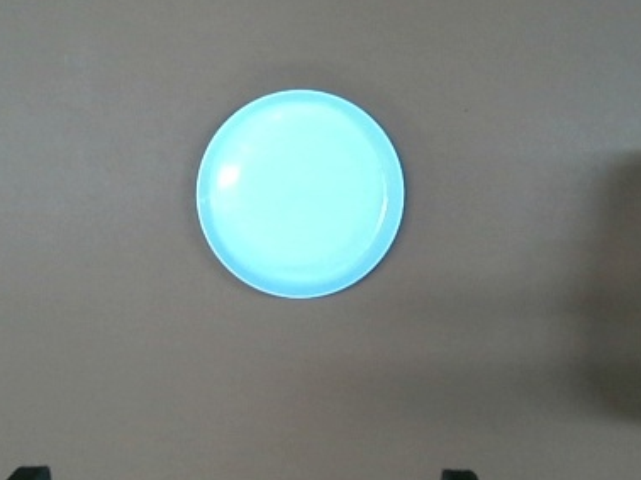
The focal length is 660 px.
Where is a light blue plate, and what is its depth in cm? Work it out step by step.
Position in the image: (302, 192)
Opposite edges: (300, 90), (300, 297)
Apparent span = 297 − 90 = 207 px
True span ≈ 18.6 cm
Distance from the camera = focal length × true span / apparent span = 660 × 18.6 / 207 = 59.3 cm
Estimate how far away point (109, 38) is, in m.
0.60
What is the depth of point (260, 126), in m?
0.60
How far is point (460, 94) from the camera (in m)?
0.60
